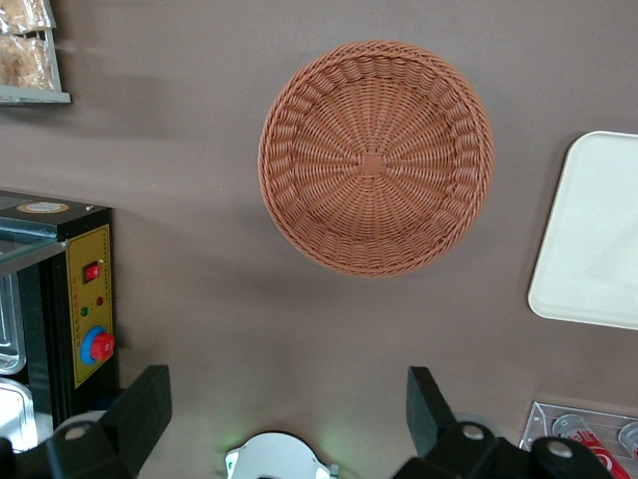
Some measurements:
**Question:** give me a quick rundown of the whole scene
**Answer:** A round brown wicker basket sits near the top center of a gray surface, with a white rounded-corner tray at the right edge. On the left is a black machine with a yellow control panel, with clear-wrapped items on a rack above it. Along the bottom are two dark gripper jaws, a white domed device between them, and red cans in a clear bin at the right corner.

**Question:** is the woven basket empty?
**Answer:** Yes, there's nothing in the basket.

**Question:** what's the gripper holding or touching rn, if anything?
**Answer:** Nothing, the jaws are empty.

**Question:** Tell me how far it is between point (31, 411) and the red button seen at (103, 346). Measure in inches. Digits only.
**Answer:** 5.3

